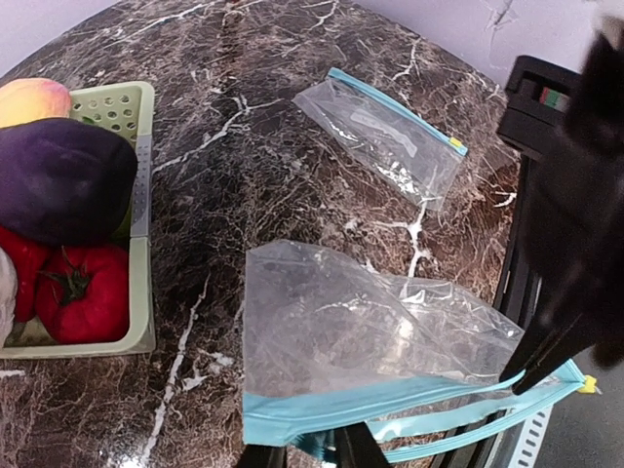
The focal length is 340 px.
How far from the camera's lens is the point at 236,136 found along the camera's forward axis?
326mm

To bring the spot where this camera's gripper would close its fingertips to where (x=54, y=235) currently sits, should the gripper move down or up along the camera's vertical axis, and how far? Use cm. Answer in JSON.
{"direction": "up", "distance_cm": 5.4}

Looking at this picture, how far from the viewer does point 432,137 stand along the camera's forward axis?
1.215 feet

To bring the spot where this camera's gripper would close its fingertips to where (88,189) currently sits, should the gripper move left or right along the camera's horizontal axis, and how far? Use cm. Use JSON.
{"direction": "left", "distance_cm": 10.9}

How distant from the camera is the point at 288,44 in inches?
16.45

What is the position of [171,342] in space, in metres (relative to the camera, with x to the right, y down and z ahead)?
(-0.100, 0.081, 0.231)

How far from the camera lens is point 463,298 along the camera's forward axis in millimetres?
292

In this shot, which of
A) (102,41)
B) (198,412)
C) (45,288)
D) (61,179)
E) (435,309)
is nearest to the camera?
(61,179)

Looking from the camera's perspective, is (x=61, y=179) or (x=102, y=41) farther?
(x=102, y=41)

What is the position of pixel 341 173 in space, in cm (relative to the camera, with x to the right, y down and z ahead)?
(3.8, -6.3, 33.1)

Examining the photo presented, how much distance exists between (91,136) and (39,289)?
10.5 centimetres

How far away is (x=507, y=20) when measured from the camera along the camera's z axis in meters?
0.459

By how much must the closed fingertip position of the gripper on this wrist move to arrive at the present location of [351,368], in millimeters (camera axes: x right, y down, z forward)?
(35, 50, 154)

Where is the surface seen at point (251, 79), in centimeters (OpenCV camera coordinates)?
(-6.3, -18.8, 37.0)

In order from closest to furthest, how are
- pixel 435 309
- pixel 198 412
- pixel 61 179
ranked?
pixel 61 179 → pixel 198 412 → pixel 435 309

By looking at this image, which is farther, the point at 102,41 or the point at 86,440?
the point at 102,41

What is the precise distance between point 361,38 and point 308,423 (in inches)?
21.19

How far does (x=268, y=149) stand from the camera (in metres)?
0.326

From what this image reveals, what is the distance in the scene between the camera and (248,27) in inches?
16.68

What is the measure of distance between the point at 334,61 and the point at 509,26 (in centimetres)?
38.5

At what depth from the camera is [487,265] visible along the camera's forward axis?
317 millimetres

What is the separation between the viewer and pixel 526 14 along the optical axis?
0.426 m

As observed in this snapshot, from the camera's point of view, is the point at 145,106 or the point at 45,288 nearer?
the point at 45,288

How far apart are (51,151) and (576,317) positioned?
225 millimetres

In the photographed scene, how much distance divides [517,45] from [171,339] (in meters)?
0.728

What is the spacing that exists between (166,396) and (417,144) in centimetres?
34.8

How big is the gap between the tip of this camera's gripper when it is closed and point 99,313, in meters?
0.147
